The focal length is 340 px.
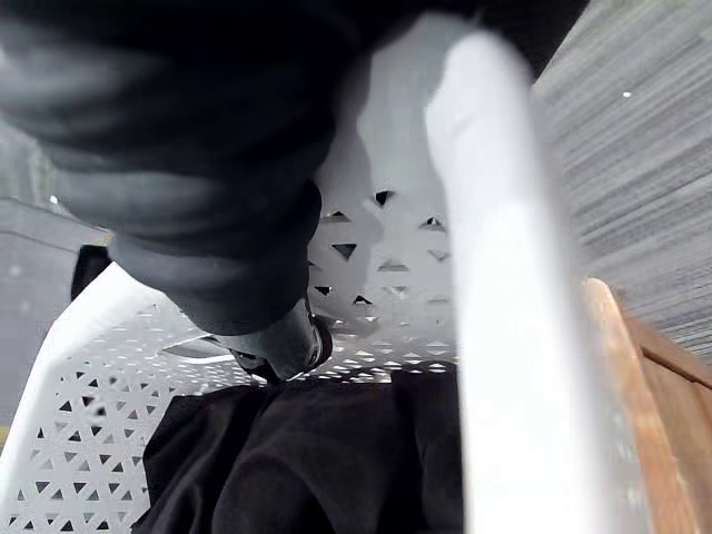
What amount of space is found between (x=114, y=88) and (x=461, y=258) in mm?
62

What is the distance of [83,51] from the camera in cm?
4.1

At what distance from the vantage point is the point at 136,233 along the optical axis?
0.233ft

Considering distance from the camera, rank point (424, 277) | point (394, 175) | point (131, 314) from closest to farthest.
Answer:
point (394, 175) < point (424, 277) < point (131, 314)

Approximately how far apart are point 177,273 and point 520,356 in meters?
0.078

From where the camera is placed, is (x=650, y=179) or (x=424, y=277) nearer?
(x=424, y=277)

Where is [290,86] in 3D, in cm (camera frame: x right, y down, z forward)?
(-1.1, -3.7, 6.4)

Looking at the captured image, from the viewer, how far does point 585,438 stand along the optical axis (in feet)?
0.187

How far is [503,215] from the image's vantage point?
61 mm

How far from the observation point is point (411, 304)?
0.439ft

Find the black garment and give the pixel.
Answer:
(313,455)

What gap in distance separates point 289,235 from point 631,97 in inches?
37.31

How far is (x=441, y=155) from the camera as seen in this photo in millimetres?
72

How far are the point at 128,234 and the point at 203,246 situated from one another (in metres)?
0.015

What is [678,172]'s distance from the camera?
62.1 centimetres

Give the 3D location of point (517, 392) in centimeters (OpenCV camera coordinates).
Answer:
(3.1, 2.1, 6.2)

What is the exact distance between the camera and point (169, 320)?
164 mm

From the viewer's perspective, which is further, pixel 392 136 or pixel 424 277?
pixel 424 277
